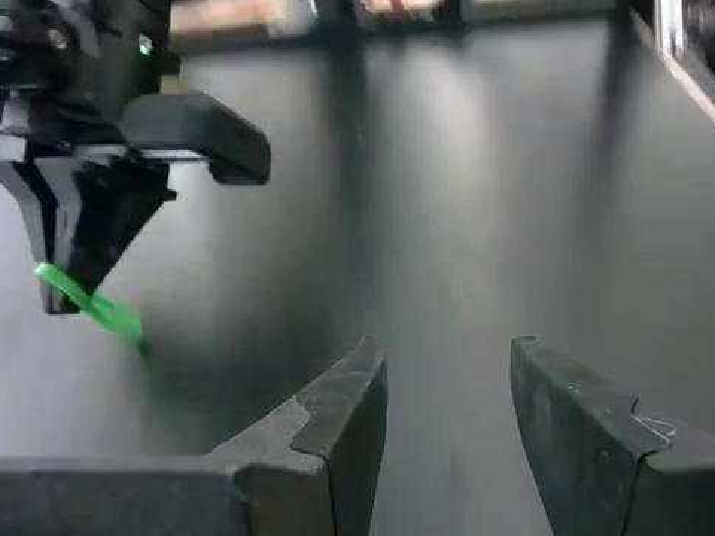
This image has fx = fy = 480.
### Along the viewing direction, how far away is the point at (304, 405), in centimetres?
7.3 centimetres

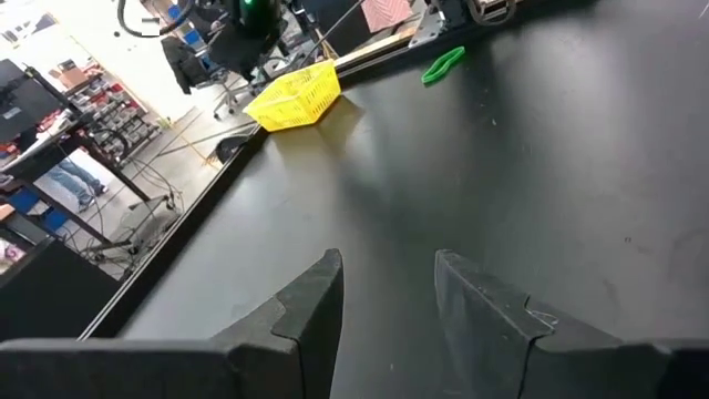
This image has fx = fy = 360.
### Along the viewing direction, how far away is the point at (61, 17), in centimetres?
347.7 centimetres

